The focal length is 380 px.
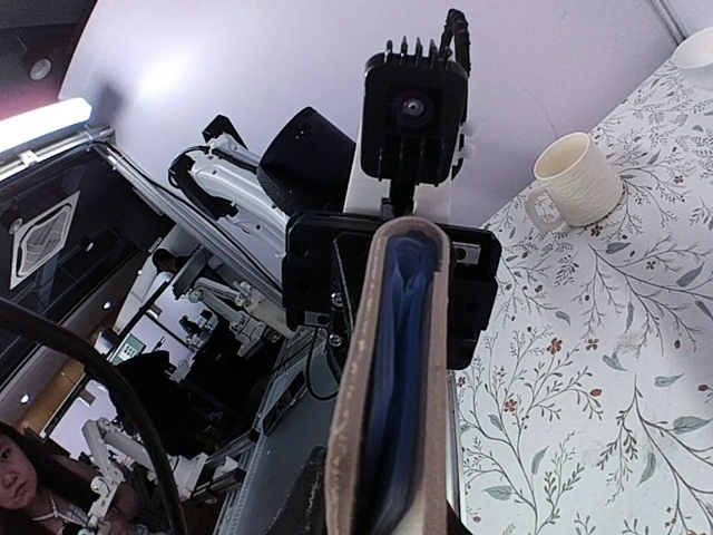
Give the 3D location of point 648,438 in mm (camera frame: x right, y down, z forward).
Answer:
(220, 131, 208)

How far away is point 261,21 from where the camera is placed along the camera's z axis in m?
0.583

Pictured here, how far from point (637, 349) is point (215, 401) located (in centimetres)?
364.5

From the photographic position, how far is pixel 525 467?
284mm

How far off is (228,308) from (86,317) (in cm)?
445.6

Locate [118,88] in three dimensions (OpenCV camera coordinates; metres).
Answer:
(-0.533, -0.393, 0.664)

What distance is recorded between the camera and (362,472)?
64 mm

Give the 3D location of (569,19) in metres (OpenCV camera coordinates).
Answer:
(0.381, -0.444, 0.511)

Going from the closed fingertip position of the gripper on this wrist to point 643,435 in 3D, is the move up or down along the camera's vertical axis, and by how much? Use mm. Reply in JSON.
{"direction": "down", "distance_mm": 78}

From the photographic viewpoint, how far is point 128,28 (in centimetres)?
59.2

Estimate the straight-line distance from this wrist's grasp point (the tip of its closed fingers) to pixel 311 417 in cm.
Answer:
63.6

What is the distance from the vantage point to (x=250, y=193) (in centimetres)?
35.9

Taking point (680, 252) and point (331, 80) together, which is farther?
point (331, 80)

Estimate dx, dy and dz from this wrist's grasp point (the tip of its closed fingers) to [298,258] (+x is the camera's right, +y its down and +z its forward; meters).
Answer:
(-0.028, -0.056, 0.074)

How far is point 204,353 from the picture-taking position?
11.616 ft

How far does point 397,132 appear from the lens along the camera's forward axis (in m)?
0.130

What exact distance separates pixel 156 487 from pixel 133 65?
3.566 ft

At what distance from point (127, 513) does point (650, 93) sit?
146.0cm

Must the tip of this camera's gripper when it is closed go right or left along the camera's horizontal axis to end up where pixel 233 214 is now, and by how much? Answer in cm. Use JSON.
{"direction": "left", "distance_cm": 16.5}

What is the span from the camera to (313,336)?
1018mm

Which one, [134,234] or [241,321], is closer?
[134,234]

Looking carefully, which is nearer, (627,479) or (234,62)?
(627,479)

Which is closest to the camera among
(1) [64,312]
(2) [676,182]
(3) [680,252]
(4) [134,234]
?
(3) [680,252]

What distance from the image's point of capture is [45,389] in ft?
10.736

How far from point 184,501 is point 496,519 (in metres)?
0.920

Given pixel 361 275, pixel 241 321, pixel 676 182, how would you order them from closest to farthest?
pixel 361 275
pixel 676 182
pixel 241 321

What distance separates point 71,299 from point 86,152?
4987 mm
